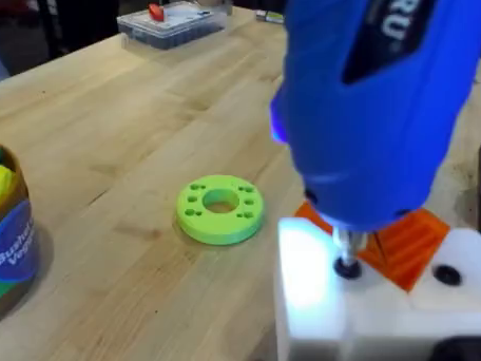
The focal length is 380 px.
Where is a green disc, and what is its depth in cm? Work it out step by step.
Position in the image: (220, 206)
Edge pixels: (176, 210), (263, 210)
Span in the image = 263 - 176 = 87 px
Real span ≈ 8.5 cm
Depth = focal length * real span / span in the image = 380 * 8.5 / 87 = 37.1 cm
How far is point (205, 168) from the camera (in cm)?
46.4
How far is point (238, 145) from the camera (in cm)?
50.8
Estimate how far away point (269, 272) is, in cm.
34.9
